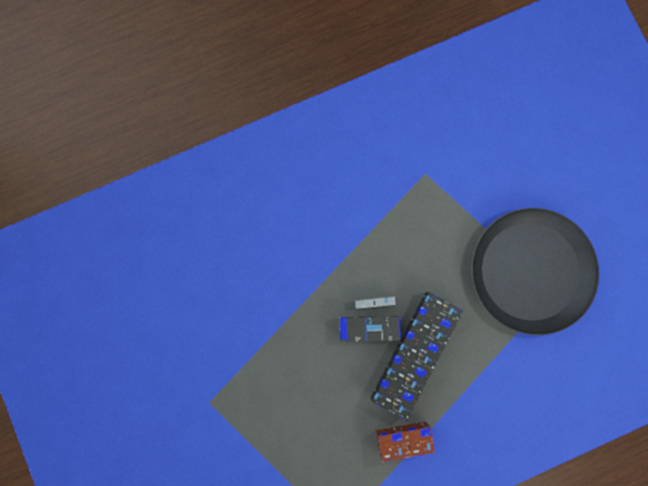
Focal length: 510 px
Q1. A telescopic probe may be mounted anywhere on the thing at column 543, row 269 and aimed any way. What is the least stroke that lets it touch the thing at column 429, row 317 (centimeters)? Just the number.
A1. 3.9

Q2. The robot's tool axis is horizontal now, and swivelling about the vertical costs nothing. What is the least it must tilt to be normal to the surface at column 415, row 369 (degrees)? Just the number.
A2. 90

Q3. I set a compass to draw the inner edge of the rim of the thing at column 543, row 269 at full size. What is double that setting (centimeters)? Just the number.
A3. 24.4

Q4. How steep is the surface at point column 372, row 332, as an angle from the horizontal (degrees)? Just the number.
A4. 0

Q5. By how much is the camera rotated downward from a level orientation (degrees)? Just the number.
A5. 85

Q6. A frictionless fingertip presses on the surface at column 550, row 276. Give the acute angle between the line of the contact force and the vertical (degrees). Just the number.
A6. 0

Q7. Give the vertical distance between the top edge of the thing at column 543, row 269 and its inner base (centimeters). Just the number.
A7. 2.2

